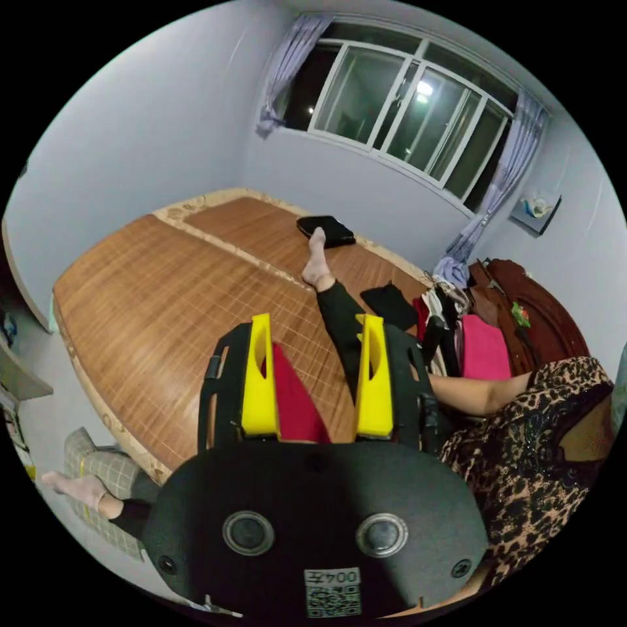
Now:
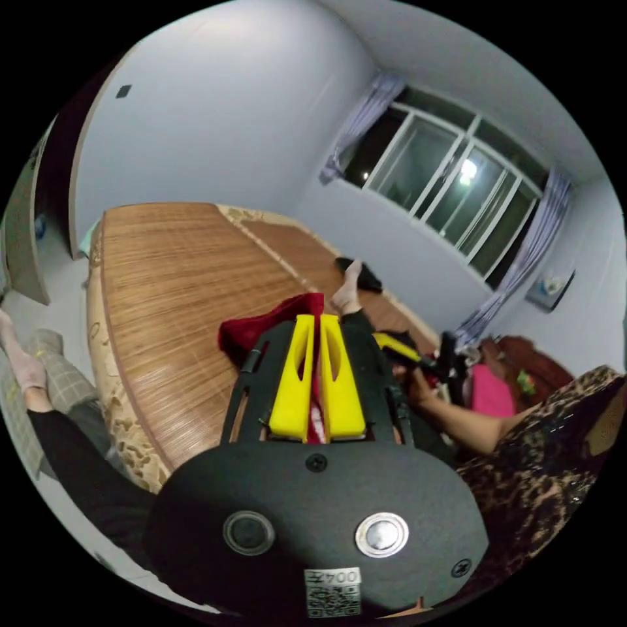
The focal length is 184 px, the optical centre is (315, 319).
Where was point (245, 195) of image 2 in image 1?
[183, 181]
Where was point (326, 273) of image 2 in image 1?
[290, 243]
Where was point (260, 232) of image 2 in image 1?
[207, 223]
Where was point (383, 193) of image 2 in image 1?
[332, 131]
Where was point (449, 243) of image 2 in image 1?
[417, 169]
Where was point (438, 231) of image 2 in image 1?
[403, 158]
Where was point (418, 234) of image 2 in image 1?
[381, 164]
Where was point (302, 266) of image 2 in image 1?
[261, 246]
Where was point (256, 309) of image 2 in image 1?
[228, 326]
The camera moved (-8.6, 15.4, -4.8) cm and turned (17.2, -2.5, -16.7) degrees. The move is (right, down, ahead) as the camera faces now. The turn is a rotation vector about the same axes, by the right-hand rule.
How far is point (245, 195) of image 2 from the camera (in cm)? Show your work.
Same point in image 1: (183, 181)
Lens distortion: too large to triangulate
Depth ≈ 185.8 cm
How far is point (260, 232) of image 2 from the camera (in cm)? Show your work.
Same point in image 1: (207, 223)
Lens distortion: too large to triangulate
Depth ≈ 116.4 cm
